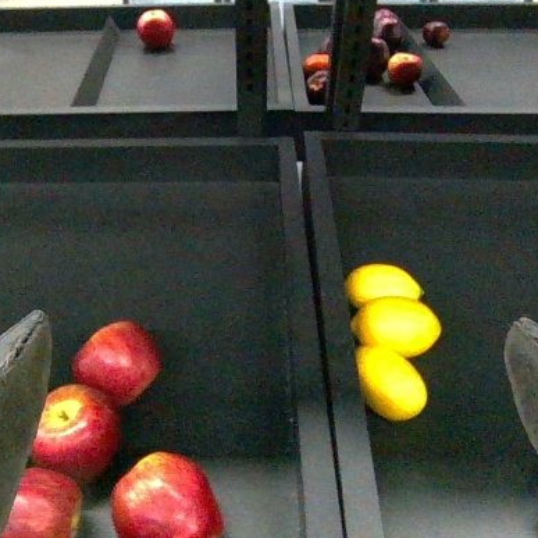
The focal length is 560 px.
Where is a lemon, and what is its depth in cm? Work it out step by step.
Location: (394, 391)
Edges: (391, 351), (391, 420)
Span in the image = 420 − 351 = 69 px
True span ≈ 6.7 cm
Distance from the camera = focal length × true span / span in the image = 560 × 6.7 / 69 = 54.4 cm
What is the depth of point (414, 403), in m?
0.517
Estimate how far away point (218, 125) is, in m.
0.957
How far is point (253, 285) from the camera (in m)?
0.702
